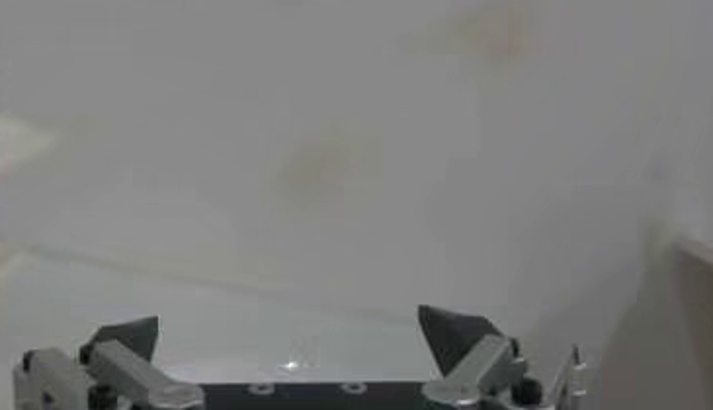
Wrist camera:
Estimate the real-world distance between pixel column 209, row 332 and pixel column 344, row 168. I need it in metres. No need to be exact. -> 0.22
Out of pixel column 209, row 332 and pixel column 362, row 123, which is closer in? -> pixel column 209, row 332
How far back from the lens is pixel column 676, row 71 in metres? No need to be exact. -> 0.71
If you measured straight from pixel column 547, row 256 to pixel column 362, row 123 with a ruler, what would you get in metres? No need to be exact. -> 0.25
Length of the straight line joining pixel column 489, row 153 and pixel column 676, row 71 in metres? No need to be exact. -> 0.21
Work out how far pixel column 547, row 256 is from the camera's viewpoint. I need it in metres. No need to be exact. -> 0.74
